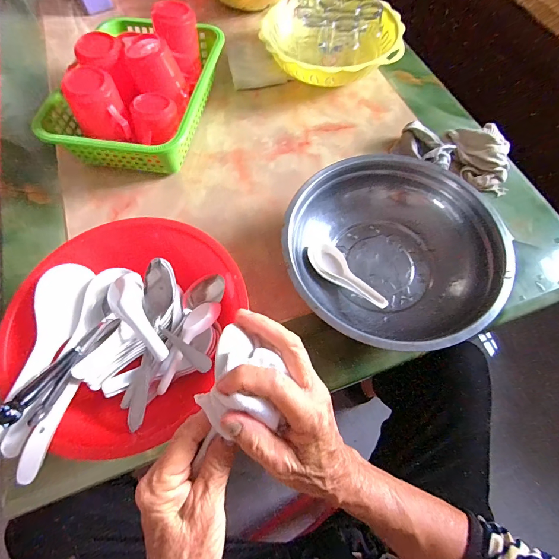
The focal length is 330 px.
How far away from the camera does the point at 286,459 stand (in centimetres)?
22.7

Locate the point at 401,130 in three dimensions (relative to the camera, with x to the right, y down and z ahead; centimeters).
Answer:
(19.7, -24.1, 53.9)

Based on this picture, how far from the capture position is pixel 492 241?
15.76 inches

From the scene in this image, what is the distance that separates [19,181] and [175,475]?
21.27 inches

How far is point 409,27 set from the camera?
119.1cm

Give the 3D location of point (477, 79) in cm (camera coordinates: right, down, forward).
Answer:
(64.9, -65.2, 109.2)

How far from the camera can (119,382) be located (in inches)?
13.73

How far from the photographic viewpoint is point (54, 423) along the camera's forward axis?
0.989 ft

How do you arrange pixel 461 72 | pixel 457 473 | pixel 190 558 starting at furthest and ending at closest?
pixel 461 72 → pixel 457 473 → pixel 190 558

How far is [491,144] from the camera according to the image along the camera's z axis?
497mm

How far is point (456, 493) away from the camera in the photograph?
0.439 meters

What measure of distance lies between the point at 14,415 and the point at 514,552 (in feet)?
1.384

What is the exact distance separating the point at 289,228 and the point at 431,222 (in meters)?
0.198

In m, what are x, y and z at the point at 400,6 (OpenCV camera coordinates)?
(0.424, -0.954, 1.169)

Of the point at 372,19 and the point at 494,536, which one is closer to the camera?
the point at 494,536

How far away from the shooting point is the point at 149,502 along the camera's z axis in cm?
21.1

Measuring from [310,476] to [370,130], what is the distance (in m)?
0.522

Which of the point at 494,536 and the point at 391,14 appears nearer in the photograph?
the point at 494,536

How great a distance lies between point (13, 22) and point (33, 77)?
0.201 meters

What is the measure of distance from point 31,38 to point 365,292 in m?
0.856

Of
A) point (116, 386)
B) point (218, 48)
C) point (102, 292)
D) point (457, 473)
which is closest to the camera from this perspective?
point (116, 386)

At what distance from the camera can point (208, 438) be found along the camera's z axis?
240 mm

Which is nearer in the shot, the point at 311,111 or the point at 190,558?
the point at 190,558
